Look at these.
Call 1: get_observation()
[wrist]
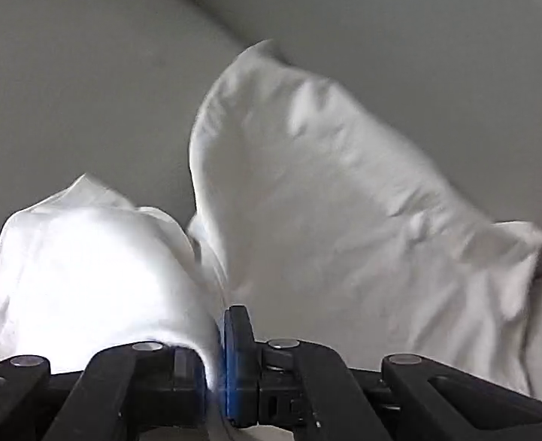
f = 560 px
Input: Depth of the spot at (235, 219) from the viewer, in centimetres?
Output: 36.8 cm or so.
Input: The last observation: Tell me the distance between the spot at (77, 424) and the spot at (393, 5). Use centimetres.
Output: Around 53.7 cm, point to point.
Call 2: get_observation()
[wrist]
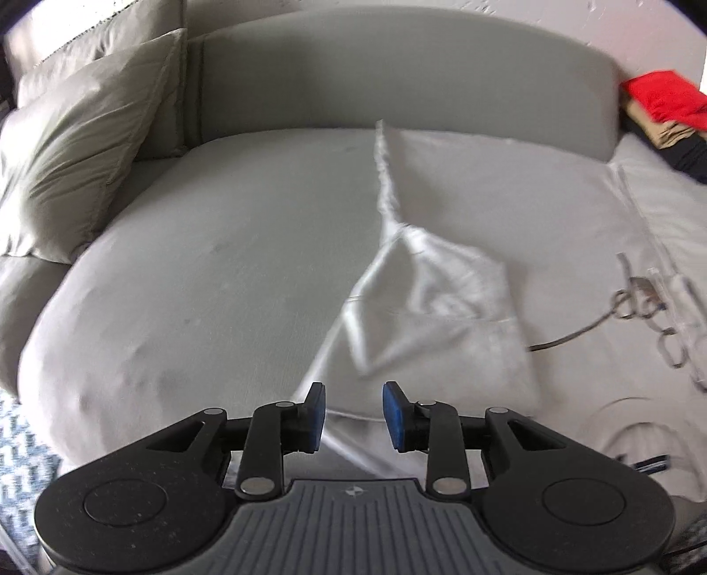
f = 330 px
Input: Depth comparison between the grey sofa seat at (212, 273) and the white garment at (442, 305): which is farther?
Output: the grey sofa seat
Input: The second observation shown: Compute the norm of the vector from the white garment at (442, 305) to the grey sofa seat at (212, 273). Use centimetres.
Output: It's about 20.0 cm.
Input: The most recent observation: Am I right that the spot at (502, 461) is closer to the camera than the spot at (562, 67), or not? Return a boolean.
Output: True
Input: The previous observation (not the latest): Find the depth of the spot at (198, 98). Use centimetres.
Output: The camera is 41.3 cm from the spot at (198, 98).
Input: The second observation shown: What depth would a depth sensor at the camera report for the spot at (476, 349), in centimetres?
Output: Roughly 20.3 cm from the viewpoint.
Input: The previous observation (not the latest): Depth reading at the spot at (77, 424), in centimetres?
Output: Maybe 7.3 cm.
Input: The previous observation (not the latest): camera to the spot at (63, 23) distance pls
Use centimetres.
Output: About 35.9 cm.
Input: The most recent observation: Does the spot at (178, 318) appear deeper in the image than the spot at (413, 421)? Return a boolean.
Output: True
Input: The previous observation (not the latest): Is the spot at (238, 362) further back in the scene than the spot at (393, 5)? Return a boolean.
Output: False
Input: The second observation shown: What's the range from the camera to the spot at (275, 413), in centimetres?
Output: 9.4 cm from the camera.
